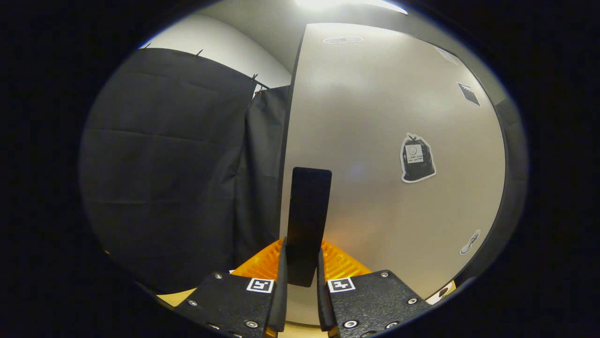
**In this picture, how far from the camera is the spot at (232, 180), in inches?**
Depth: 22.7 in.

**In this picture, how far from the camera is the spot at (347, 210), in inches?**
Depth: 5.2 in.

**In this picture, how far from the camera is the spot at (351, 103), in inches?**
Depth: 5.2 in.

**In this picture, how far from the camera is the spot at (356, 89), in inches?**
Depth: 5.1 in.

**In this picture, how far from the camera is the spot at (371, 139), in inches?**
Depth: 4.9 in.

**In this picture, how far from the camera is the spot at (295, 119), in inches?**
Depth: 6.0 in.

